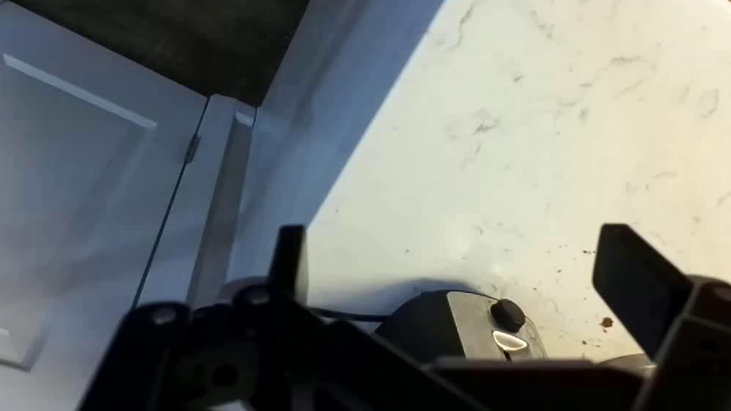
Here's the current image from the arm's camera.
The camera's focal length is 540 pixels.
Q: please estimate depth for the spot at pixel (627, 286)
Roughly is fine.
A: 6 inches
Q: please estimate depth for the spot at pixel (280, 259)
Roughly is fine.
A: 5 inches
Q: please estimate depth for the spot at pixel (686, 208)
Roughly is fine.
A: 18 inches
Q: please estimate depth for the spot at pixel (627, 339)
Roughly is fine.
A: 22 inches
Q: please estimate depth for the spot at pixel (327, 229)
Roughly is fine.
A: 17 inches
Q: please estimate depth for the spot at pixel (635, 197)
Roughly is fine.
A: 18 inches
